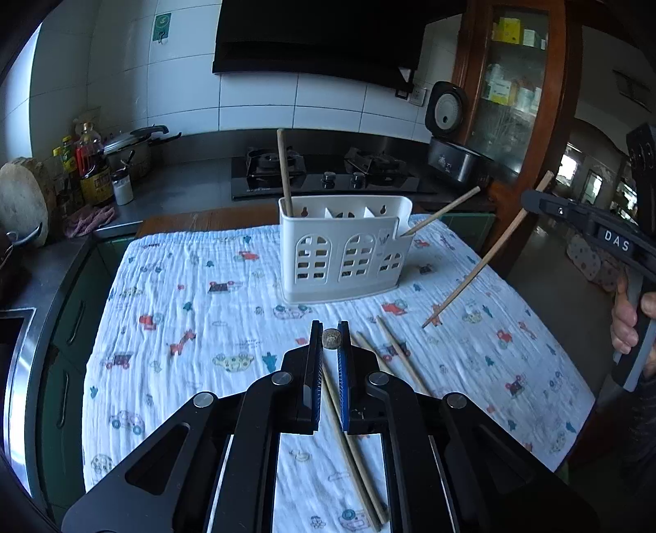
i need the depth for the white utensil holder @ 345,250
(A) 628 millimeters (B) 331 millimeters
B
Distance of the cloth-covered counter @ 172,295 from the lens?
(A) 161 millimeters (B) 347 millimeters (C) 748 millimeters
B
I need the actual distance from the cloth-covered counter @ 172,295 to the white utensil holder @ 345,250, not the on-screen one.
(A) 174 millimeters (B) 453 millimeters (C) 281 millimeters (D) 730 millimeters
C
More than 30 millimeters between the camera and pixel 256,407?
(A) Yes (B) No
A
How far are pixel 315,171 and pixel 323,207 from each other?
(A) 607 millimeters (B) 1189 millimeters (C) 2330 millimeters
A
